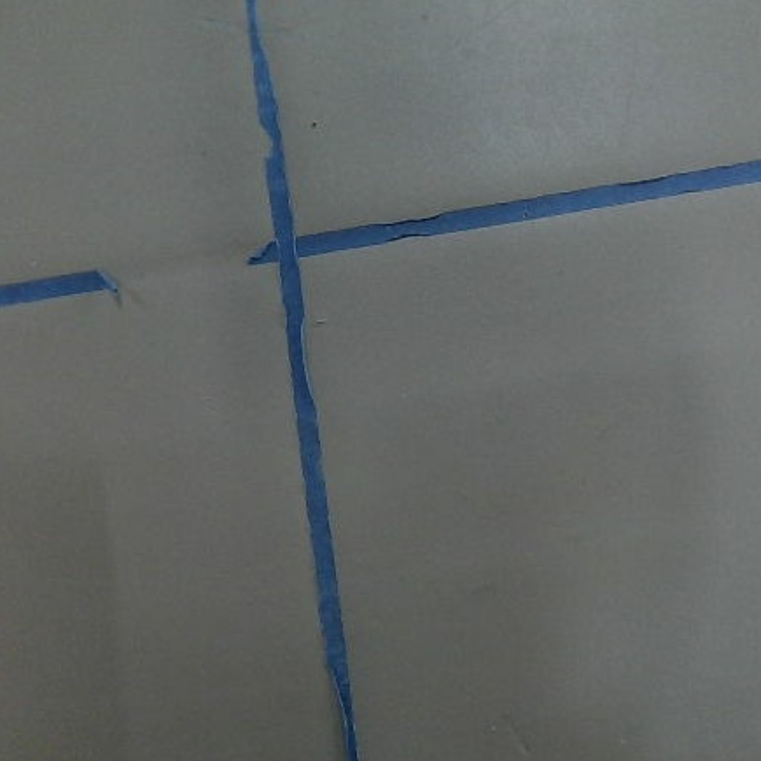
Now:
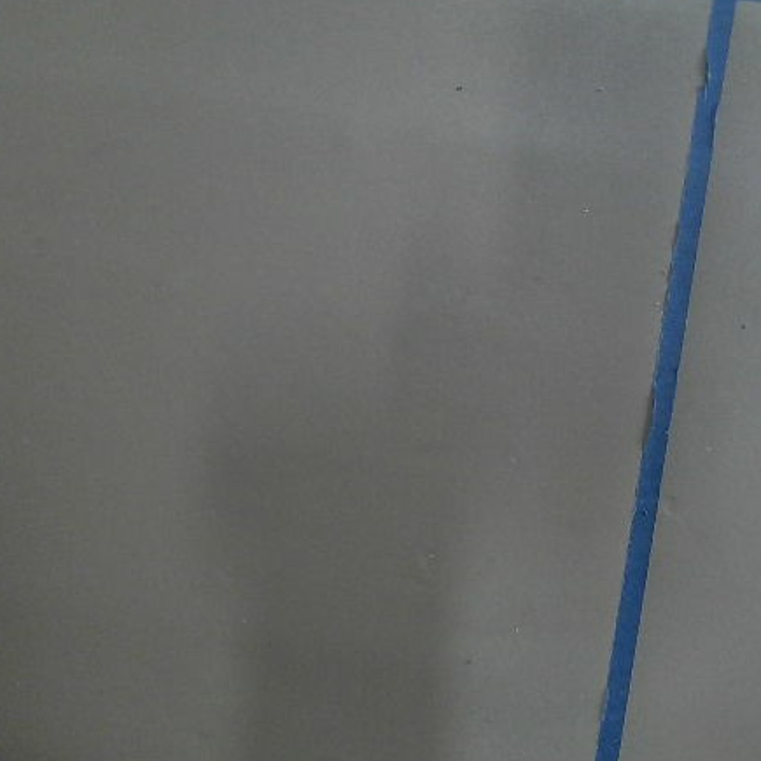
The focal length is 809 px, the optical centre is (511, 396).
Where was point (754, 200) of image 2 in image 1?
out of view
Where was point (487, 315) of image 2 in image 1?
out of view
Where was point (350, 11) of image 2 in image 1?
out of view
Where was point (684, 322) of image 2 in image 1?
out of view
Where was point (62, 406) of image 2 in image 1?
[645, 692]
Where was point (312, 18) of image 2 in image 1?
out of view
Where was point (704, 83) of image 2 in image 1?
out of view
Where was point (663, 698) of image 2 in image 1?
out of view
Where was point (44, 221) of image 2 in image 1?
[569, 516]
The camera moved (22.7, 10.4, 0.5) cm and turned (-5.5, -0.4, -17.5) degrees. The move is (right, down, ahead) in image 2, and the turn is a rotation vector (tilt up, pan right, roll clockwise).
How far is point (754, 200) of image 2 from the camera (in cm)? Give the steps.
Same point in image 1: out of view, so can't triangulate
Depth: about 35.1 cm
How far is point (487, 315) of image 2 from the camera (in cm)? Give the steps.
Same point in image 1: out of view, so can't triangulate
Depth: about 35.6 cm
